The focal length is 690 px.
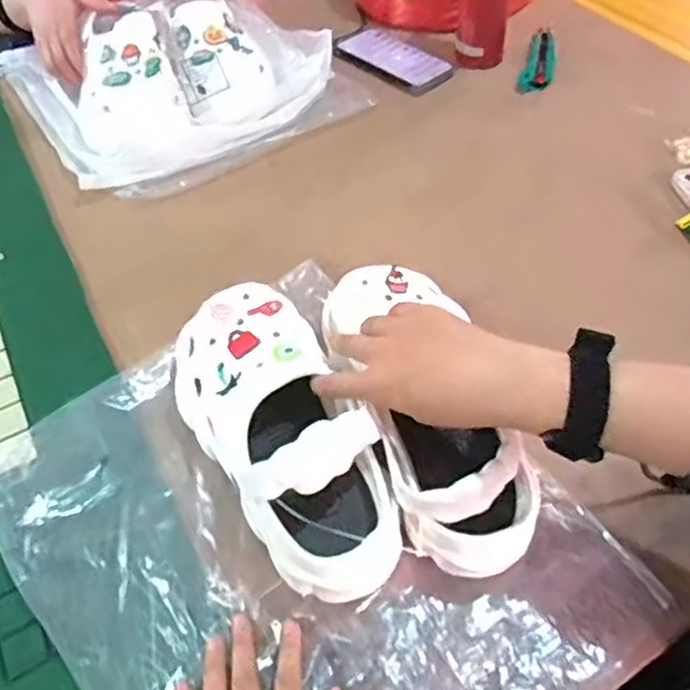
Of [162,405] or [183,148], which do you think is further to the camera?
[183,148]

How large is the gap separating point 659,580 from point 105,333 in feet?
1.605

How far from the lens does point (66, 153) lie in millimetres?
764

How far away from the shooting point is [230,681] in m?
0.458

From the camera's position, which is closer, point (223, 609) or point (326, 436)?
point (326, 436)

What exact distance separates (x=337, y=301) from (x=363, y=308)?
2.9 cm

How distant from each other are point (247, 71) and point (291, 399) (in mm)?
431

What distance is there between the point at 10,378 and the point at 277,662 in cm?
33.1

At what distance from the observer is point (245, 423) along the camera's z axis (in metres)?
0.485

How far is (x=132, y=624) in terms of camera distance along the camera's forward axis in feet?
1.571

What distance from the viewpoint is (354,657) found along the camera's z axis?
0.477 metres

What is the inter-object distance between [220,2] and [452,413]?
0.625 metres

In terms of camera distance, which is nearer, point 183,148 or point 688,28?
point 183,148

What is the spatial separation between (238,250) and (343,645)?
367 millimetres

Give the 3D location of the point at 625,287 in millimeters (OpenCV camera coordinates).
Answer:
(264, -56, 645)

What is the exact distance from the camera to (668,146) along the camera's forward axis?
0.731 m

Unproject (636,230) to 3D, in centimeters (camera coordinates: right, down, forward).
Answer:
(28.4, -11.3, 66.4)

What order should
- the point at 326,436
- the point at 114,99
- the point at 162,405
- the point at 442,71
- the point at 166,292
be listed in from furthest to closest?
the point at 442,71, the point at 114,99, the point at 166,292, the point at 162,405, the point at 326,436

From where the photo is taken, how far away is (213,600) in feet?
1.627

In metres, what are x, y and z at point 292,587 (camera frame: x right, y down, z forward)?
(-0.037, 0.168, 0.499)

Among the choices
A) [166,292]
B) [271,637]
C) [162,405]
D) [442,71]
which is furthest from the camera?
[442,71]

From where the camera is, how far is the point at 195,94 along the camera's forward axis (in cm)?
75.1

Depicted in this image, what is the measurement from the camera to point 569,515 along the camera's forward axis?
0.517m
